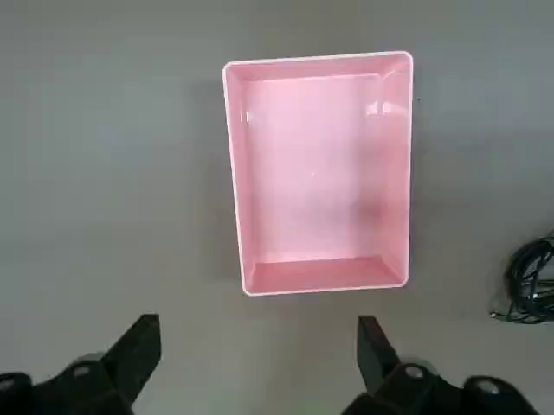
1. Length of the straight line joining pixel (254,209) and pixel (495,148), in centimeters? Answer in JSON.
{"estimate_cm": 40.9}
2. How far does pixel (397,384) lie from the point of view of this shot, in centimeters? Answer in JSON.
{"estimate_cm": 9.1}
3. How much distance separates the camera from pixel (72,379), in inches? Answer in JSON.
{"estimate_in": 3.7}
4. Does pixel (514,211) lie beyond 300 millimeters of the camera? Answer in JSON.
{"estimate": true}
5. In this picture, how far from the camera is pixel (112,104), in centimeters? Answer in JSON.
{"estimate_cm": 52.6}
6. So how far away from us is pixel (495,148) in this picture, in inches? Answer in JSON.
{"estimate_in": 21.4}
